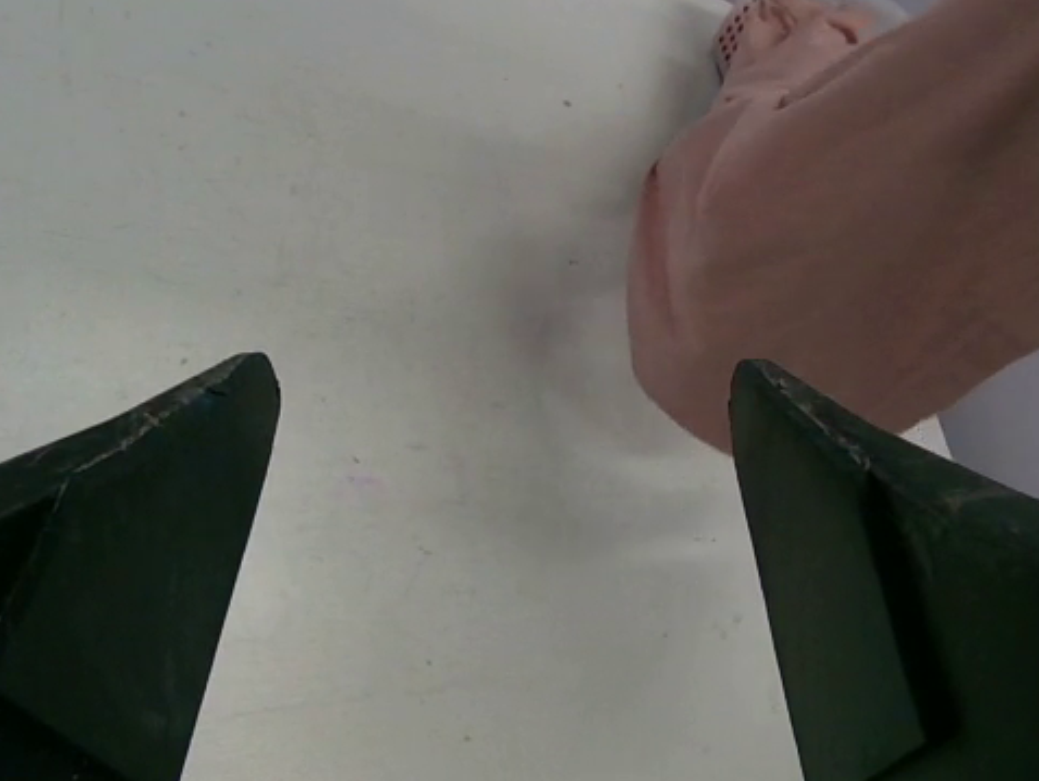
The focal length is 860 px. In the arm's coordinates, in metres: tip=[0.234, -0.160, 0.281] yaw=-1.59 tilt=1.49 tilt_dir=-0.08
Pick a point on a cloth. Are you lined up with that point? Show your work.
Cloth: at (900, 212)
Where the gripper would land if lowered vertically: (104, 625)
Gap right in the image ≈ 0.188 m
Gap up in the image ≈ 0.132 m
Image right, in the arm's axes = (cos(yaw), sin(yaw)) = (cos(-1.59), sin(-1.59)) = (-0.019, -1.000)
Image up, in the arm's axes = (-sin(yaw), cos(yaw)) = (1.000, -0.019)
Move = gap right × image right + gap up × image up = 0.188 × (-0.019, -1.000) + 0.132 × (1.000, -0.019) = (0.128, -0.191) m
Goal = tip + move = (0.234, -0.160) + (0.128, -0.191) = (0.362, -0.351) m
Length of the move = √(0.128² + (-0.191)²) = 0.230 m
Lined up (within 0.02 m)? 0.230 ≥ 0.02, so no
